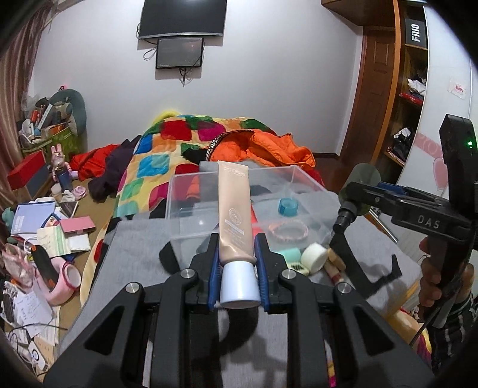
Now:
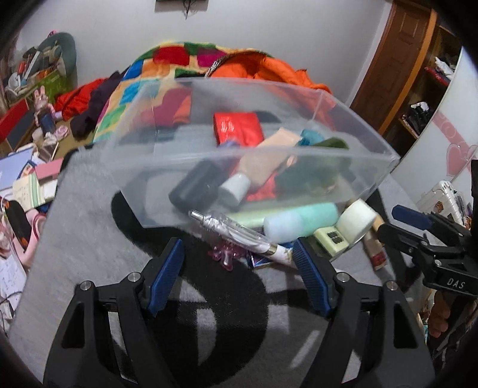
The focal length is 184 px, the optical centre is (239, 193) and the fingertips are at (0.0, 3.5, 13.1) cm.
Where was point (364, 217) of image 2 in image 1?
[316, 252]
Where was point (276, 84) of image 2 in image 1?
[261, 167]
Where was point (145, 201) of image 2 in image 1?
[182, 254]
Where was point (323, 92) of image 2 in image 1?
[295, 166]
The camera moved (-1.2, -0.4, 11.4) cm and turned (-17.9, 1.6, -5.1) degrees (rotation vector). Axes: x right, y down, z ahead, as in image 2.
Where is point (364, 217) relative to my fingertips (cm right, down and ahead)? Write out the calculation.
In image 1: (316, 252)
Lens distortion: too large to triangulate
Depth ≈ 12.8 cm
Right of the camera ≈ 10.5 cm
Down from the camera ≈ 2.1 cm
From the fingertips = (right, down, depth) - fingertips = (10.5, 2.1, 12.8) - (0.0, 3.5, 13.1) = (10.5, -1.4, -0.3) cm
Between the fingers? no
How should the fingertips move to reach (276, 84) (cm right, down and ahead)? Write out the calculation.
In image 1: (261, 167)
Lens distortion: too large to triangulate
Depth ≈ 21.4 cm
Right of the camera ≈ 5.0 cm
Down from the camera ≈ -14.7 cm
From the fingertips = (right, down, depth) - fingertips = (5.0, -14.7, 21.4) - (0.0, 3.5, 13.1) = (5.0, -18.2, 8.3) cm
Between the fingers? no
